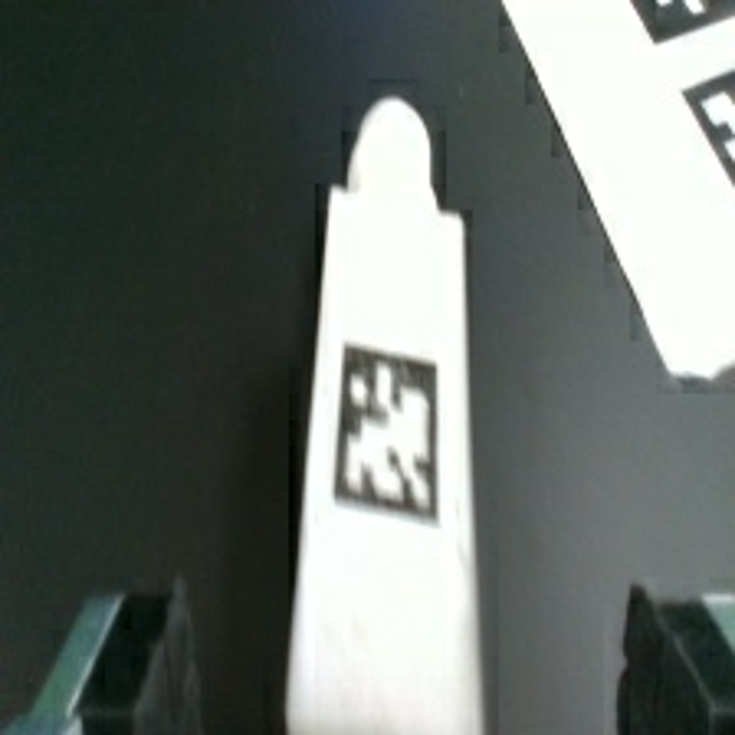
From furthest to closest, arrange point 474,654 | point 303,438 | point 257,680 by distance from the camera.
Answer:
point 303,438 > point 257,680 > point 474,654

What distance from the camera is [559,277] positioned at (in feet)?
0.520

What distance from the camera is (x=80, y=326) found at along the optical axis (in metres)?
0.138

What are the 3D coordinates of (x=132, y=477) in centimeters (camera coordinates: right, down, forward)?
(-5.8, 1.6, 12.6)

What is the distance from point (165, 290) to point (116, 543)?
0.042 meters

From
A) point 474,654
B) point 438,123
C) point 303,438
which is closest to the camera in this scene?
point 474,654

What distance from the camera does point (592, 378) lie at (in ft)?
0.483

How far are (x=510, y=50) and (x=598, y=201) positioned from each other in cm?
4.7

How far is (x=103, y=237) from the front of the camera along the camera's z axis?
0.485ft

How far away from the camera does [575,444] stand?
14.0 centimetres

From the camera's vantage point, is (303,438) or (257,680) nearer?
(257,680)

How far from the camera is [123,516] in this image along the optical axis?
0.401ft

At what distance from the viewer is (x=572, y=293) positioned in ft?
0.514

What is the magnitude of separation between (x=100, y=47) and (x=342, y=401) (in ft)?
0.417

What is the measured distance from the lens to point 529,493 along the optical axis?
0.134 metres

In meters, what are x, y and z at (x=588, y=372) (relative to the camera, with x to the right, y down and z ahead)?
(0.062, 0.002, 0.148)

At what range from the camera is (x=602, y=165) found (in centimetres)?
17.6

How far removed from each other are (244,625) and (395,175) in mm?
72

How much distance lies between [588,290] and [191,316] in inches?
4.58

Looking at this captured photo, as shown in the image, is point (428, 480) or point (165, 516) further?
point (165, 516)

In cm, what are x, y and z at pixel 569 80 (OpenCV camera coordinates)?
(7.2, -5.8, 18.9)

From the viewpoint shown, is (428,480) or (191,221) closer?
(428,480)
